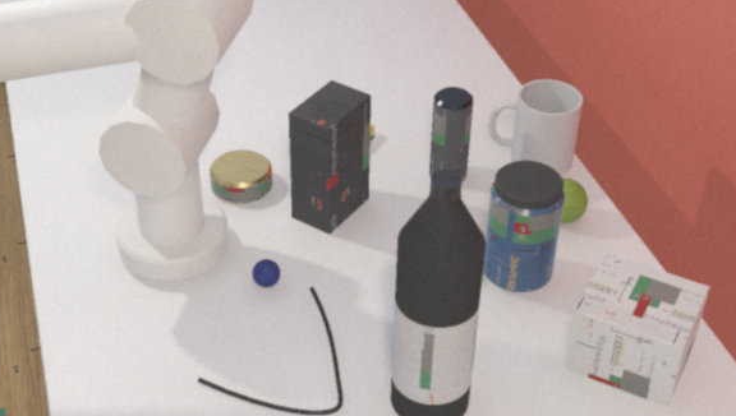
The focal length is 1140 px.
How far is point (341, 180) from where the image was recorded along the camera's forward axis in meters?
1.474

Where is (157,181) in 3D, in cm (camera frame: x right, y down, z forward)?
(-24.6, -3.1, 133.7)

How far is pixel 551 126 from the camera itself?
155.2 cm

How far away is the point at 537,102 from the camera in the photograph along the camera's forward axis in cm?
162.7

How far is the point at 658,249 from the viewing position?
189.5 cm

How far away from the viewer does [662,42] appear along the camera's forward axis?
1.764 metres

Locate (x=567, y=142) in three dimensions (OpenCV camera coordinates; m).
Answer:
(0.275, -0.091, 1.578)

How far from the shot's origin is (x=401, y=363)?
1.210m

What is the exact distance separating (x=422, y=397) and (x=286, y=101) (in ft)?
2.183

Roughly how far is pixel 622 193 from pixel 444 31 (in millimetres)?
419

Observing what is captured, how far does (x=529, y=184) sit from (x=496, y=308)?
161mm

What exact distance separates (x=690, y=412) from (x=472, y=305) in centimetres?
31.0

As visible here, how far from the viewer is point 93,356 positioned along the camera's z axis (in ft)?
4.347

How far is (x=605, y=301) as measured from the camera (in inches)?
50.20

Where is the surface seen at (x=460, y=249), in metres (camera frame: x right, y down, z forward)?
(0.089, 0.040, 1.104)

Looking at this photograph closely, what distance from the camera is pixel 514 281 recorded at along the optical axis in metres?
1.404
